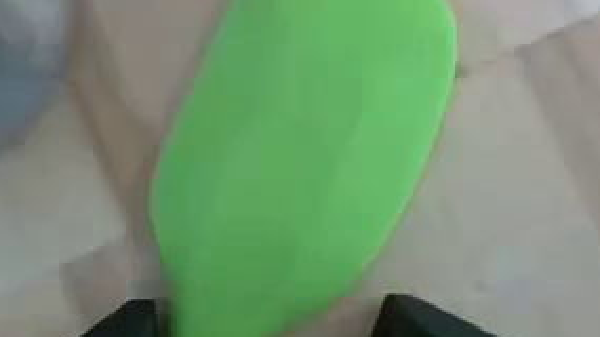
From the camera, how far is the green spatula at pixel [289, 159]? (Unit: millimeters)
Roughly 99 millimeters
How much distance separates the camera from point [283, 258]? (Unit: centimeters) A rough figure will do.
Roughly 9 centimeters
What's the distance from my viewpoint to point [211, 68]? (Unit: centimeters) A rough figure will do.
Roughly 10 centimeters
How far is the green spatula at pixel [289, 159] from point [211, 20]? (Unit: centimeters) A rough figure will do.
Roughly 2 centimeters
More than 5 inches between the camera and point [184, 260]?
No
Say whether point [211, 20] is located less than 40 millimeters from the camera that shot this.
No
